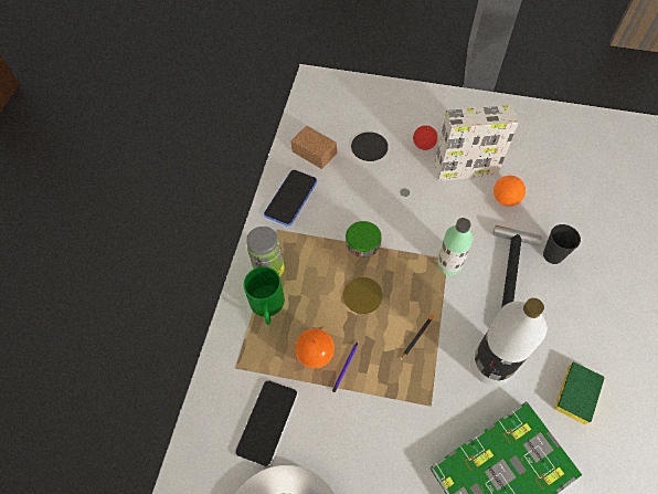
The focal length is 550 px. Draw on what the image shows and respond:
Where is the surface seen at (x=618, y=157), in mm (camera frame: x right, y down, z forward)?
(779, -241, 1439)

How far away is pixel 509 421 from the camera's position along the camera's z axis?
1.08 metres

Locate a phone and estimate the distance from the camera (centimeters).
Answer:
(290,198), 138.4 centimeters

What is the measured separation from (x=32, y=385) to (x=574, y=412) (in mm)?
1932

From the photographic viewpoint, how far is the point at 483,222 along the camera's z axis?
4.414ft

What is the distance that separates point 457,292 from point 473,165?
33.7 cm

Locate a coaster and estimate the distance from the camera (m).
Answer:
(362,295), 1.249 m

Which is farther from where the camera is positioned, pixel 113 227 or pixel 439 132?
pixel 113 227

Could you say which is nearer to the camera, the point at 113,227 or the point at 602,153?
the point at 602,153

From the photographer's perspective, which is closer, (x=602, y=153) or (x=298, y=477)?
(x=298, y=477)

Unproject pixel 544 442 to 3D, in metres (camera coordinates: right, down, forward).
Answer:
(0.418, 0.377, 1.055)

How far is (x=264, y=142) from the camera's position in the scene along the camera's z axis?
271.8cm

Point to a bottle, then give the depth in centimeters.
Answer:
(455, 247), 116.9 centimeters

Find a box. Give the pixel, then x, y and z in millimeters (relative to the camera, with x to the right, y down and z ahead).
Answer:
[314, 147], at (-38, -257, 1417)

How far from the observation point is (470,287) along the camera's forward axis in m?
1.26

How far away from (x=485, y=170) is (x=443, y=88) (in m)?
0.33

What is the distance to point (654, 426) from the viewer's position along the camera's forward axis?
109.5cm

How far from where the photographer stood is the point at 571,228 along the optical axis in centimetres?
123.3

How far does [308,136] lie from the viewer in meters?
1.44

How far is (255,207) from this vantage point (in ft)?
4.54

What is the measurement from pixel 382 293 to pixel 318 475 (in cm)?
40.8
